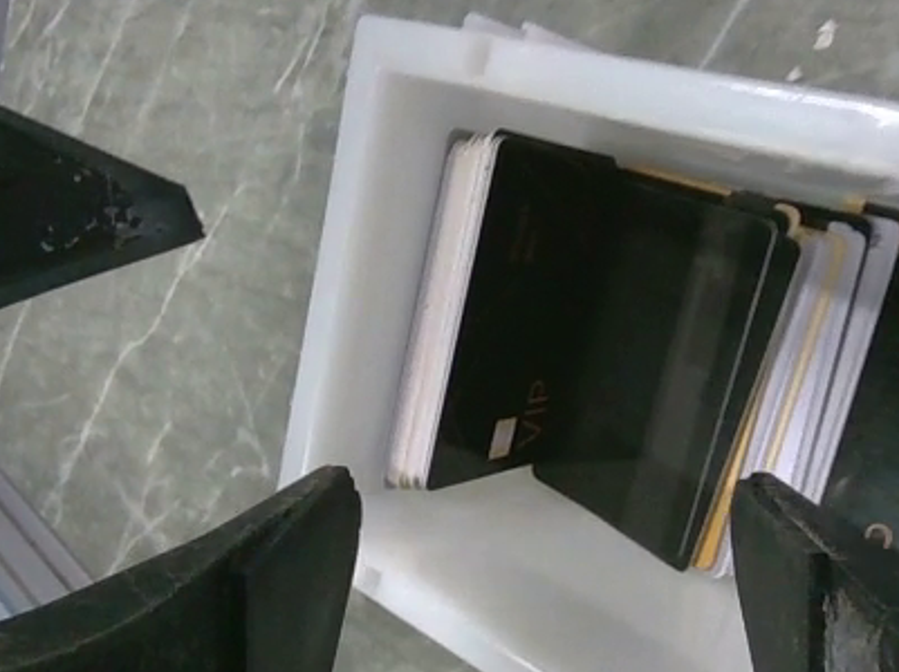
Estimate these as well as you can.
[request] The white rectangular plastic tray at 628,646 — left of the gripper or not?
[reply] no
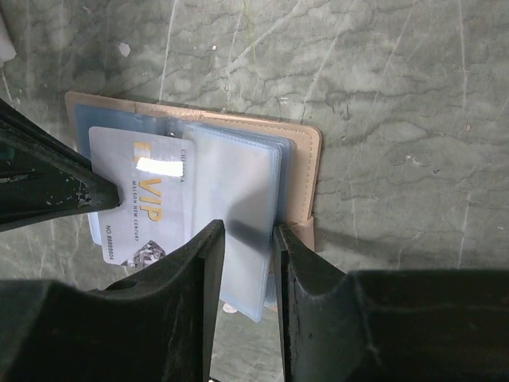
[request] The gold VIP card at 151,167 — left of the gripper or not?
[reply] yes
